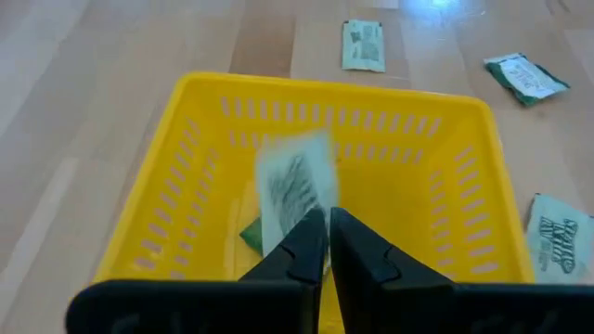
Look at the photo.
distance gripper fingertips→the pale green Stevia packet at pixel (362, 32)? Answer: about 207 millimeters
distance gripper fingertips→the yellow plastic tray at pixel (425, 188)? Answer: about 93 millimeters
